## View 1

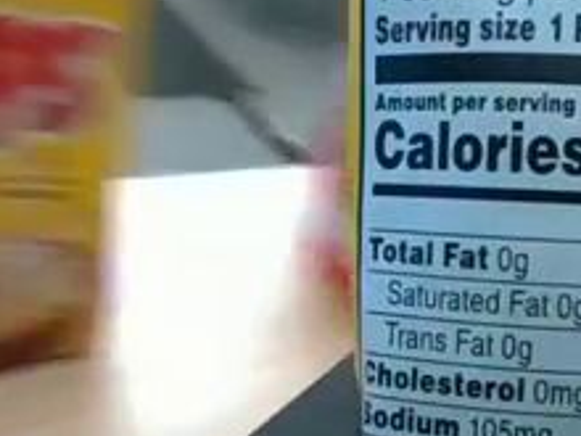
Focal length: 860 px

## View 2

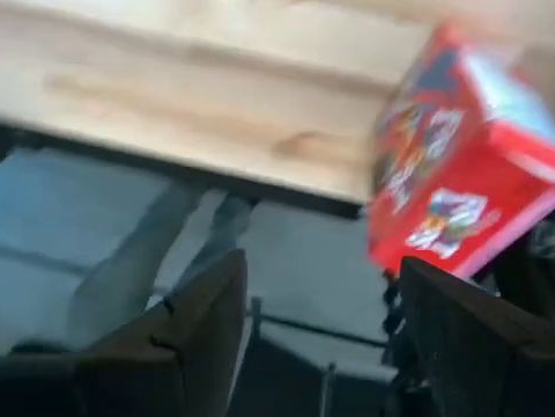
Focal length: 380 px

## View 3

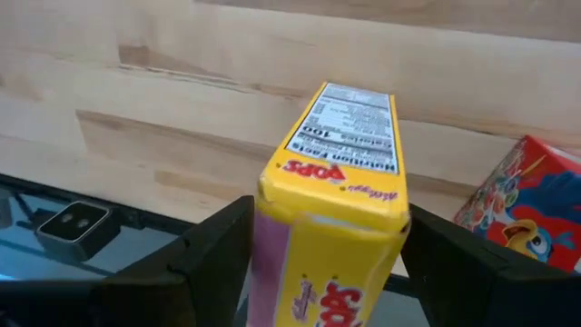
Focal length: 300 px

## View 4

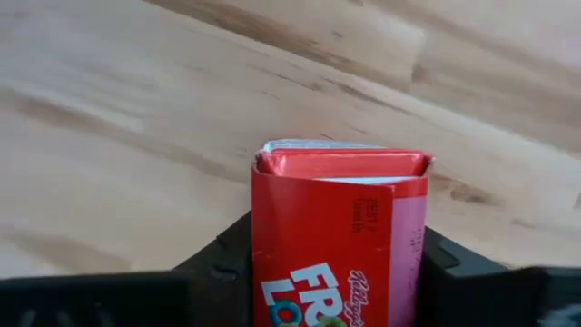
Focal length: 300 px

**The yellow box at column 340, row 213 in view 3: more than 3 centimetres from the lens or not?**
Yes.

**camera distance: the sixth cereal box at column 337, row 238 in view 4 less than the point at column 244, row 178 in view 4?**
Yes.

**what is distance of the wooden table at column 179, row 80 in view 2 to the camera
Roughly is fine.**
Approx. 26 centimetres.

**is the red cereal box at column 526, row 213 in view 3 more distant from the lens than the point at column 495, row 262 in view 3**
Yes.

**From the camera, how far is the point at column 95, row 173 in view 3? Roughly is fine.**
Approx. 28 centimetres.

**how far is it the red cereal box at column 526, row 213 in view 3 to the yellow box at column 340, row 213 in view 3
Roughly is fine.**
Approx. 12 centimetres.

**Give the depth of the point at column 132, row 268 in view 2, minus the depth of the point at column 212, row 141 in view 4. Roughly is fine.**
86 centimetres.

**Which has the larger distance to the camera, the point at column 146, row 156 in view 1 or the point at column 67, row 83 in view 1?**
The point at column 146, row 156 in view 1.

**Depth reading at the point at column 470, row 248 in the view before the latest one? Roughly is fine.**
Approx. 7 centimetres.

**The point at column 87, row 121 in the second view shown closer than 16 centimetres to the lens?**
No.

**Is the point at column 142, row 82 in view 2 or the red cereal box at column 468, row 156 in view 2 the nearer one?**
The red cereal box at column 468, row 156 in view 2.

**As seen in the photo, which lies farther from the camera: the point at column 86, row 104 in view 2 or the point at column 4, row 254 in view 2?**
The point at column 4, row 254 in view 2.

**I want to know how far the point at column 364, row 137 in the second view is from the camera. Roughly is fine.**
Approx. 26 centimetres.

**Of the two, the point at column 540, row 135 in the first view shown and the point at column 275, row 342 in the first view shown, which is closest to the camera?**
The point at column 540, row 135 in the first view shown.

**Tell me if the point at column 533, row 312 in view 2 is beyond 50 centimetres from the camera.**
No.

